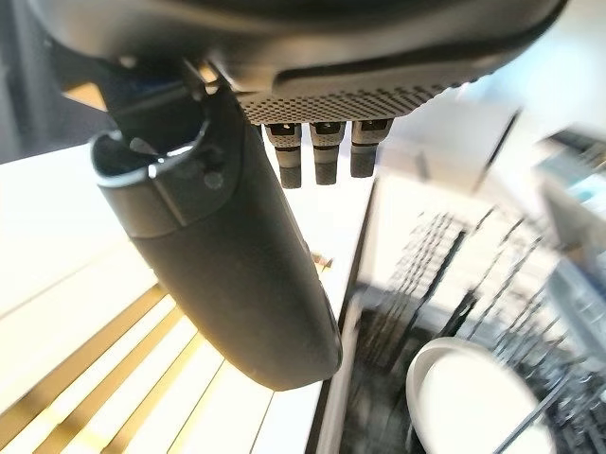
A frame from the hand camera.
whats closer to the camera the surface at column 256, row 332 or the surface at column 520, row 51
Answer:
I'd say the surface at column 520, row 51.
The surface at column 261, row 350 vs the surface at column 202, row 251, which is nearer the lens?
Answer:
The surface at column 202, row 251 is closest.
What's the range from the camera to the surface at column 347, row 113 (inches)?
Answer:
Roughly 3.1 inches from the viewpoint.
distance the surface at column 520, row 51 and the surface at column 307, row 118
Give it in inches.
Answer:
Roughly 2.0 inches in a straight line.
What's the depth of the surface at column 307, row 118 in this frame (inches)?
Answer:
3.4 inches, roughly.
